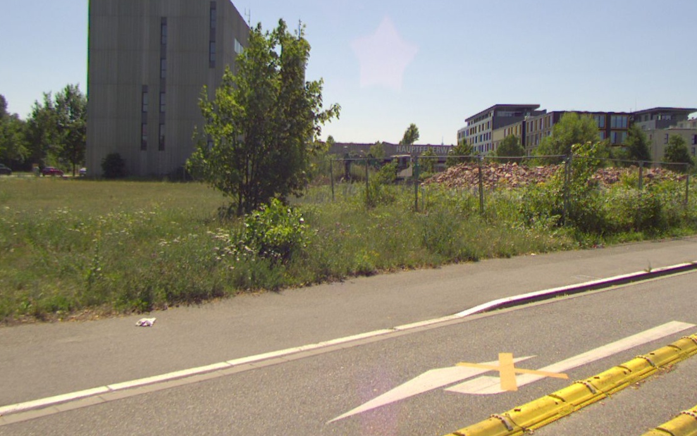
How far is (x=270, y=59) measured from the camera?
650 inches

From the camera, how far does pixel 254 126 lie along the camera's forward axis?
1644cm

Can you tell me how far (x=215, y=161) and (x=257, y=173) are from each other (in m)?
1.26

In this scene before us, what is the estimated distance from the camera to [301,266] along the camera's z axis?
8.59 meters

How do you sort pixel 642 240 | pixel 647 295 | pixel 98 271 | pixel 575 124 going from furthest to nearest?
pixel 575 124 > pixel 642 240 > pixel 647 295 > pixel 98 271

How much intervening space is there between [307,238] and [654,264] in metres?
6.32

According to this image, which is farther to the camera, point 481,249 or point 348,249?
point 481,249

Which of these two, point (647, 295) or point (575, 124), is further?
point (575, 124)

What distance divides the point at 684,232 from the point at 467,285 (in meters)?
11.3

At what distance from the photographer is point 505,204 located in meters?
16.9

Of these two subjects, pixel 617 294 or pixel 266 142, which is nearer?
pixel 617 294

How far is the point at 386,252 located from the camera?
1003 cm

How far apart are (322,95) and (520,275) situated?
29.2 ft

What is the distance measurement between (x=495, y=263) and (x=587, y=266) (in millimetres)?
1520

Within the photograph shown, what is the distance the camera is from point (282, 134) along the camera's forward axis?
1820 centimetres

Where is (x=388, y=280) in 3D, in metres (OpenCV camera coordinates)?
(0.55, 0.84, 8.92)

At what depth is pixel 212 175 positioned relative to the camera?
15967mm

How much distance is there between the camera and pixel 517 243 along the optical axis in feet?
40.6

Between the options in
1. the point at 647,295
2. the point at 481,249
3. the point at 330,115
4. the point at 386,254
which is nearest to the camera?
the point at 647,295

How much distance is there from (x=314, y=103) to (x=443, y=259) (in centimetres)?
766

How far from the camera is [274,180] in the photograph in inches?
627

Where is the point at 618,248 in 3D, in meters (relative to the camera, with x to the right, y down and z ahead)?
(5.73, 0.61, 13.53)

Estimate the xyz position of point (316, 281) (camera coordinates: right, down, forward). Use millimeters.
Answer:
(-438, 819, 8581)
